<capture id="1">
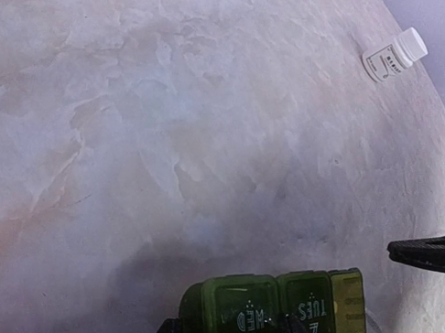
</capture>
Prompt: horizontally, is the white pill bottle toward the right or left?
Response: right

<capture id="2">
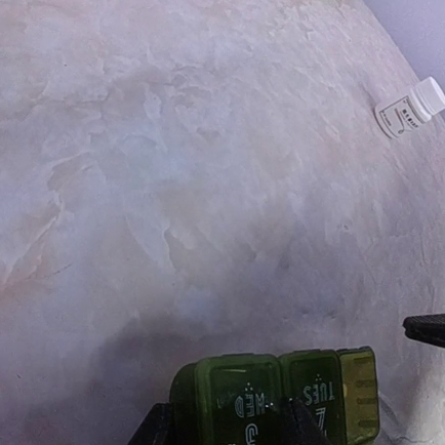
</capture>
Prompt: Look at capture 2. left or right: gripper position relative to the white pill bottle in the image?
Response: left

